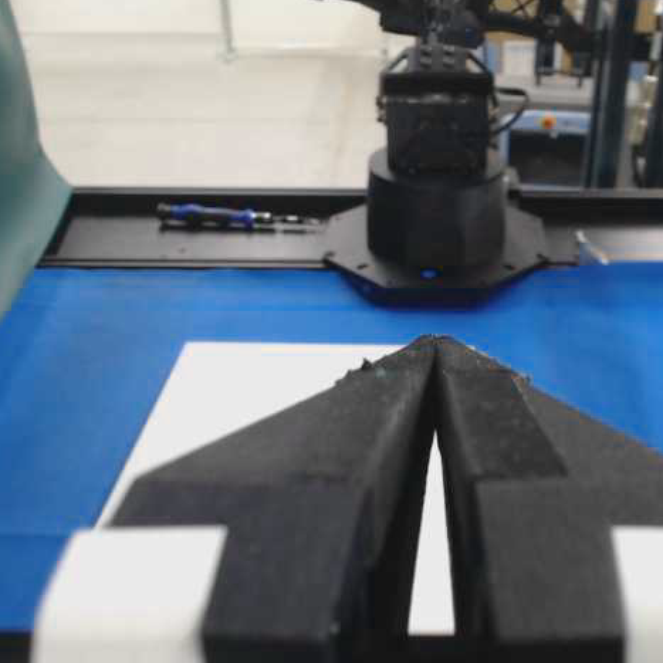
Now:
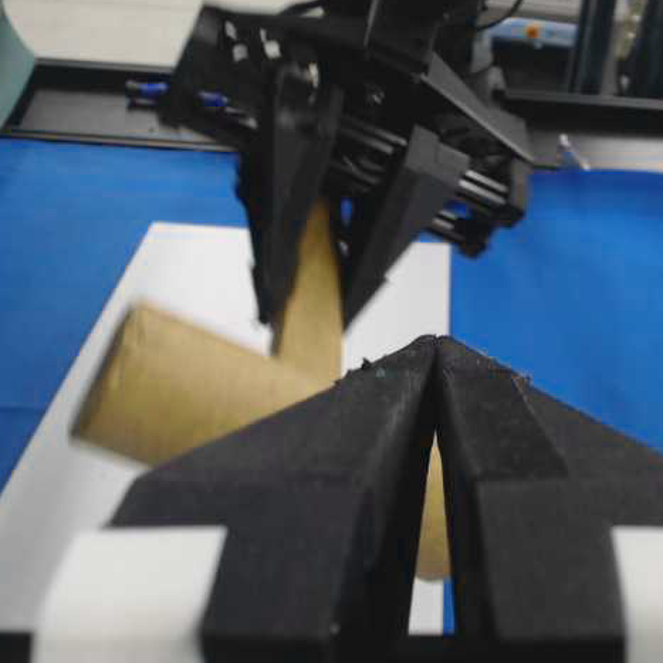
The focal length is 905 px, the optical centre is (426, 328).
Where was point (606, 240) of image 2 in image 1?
[628, 332]
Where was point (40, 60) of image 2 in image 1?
[76, 189]
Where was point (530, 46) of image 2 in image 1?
[546, 136]
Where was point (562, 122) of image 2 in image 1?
[577, 217]
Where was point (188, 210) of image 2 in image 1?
[219, 328]
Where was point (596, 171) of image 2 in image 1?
[614, 263]
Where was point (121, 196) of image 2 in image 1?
[155, 318]
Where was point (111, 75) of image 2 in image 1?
[143, 200]
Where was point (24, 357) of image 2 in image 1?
[67, 482]
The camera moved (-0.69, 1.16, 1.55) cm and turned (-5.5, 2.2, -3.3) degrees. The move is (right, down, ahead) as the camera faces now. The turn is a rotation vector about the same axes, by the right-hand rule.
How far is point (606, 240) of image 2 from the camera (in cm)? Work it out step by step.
Match in image 1: (628, 332)
Lens distortion: small
With the camera's turn undone = (628, 332) rotated by (5.5, -2.2, 3.3) degrees = (594, 256)
Shift in y = 256 - 240 = 16 px
Pixels from centre = 256 - 328 = -72 px
Depth = (focal length * move down - pixels from centre * move ahead) / shift = (905 * 1.16 - (-72) * 1.55) / 16 = (1049.8 - (-111.6)) / 16 = 1161.4 / 16 = 72.6 cm
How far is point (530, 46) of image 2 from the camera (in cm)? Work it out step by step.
Match in image 1: (546, 136)
Lens distortion: small
With the camera's turn undone = (546, 136) rotated by (5.5, -2.2, 3.3) degrees = (527, 51)
Shift in y = 51 - 46 = 5 px, too small to triangulate
Estimated depth ≈ 349.9 cm
